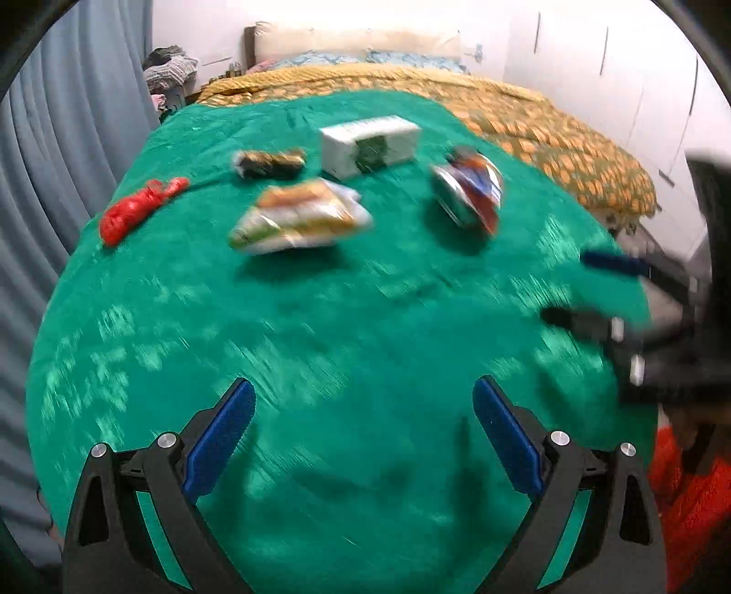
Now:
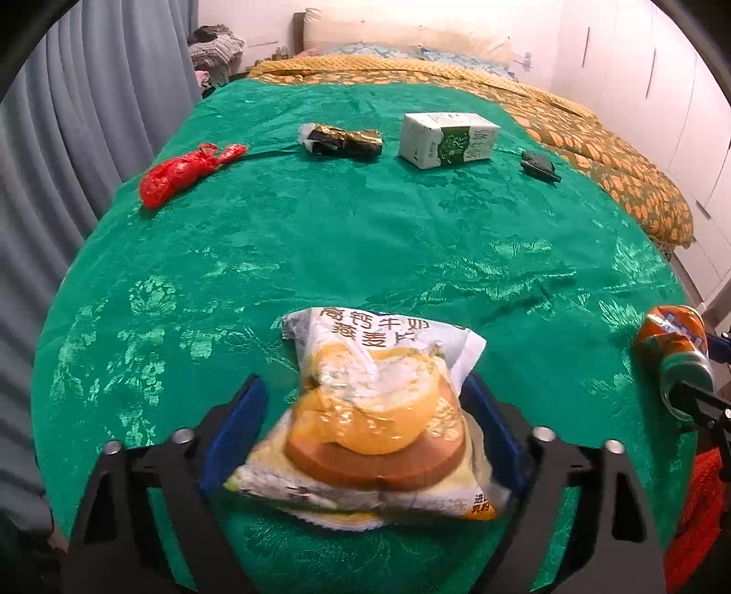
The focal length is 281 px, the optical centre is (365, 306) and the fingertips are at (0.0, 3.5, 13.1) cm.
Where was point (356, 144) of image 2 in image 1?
[280, 166]
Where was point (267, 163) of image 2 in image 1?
[207, 192]
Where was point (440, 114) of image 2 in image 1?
[359, 124]
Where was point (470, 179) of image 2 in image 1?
[388, 183]
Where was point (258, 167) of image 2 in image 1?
[199, 197]
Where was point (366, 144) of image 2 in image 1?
[288, 165]
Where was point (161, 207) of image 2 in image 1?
[118, 243]
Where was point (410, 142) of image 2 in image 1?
[328, 156]
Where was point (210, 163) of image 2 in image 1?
[157, 198]
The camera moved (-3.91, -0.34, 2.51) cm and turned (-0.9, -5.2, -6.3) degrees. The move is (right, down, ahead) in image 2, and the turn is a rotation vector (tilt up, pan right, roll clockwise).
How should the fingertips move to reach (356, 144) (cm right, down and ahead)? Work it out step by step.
Match in image 1: (280, 166)
Lens distortion: too large to triangulate
Estimated depth ≈ 23.9 cm
Right of the camera ≈ -0.8 cm
Down from the camera ≈ -15.6 cm
Offset = (right, down, depth) − fingertips = (-0.8, -15.6, 23.9) − (0.0, 3.5, 13.1) = (-0.8, -19.1, 10.8) cm
Between the fingers? no
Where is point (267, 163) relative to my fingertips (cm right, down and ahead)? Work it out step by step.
Match in image 1: (207, 192)
Lens distortion: too large to triangulate
Estimated depth ≈ 24.6 cm
Right of the camera ≈ -9.9 cm
Down from the camera ≈ -14.5 cm
Offset = (right, down, depth) − fingertips = (-9.9, -14.5, 24.6) − (0.0, 3.5, 13.1) = (-9.9, -18.0, 11.5) cm
Between the fingers? no
